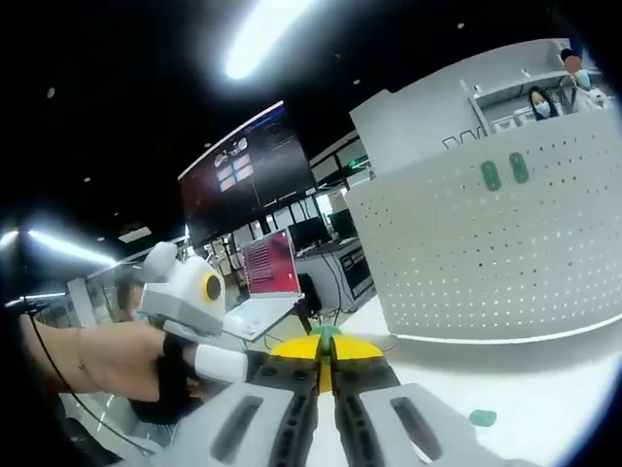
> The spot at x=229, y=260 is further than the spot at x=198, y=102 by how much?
2.46 m.
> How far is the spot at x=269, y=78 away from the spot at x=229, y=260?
3.56 m.
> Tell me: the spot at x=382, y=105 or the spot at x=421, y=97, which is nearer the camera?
The spot at x=421, y=97.
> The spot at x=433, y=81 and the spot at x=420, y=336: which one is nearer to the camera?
The spot at x=420, y=336.
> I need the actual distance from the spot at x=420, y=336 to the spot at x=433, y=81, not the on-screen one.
3.06 m.
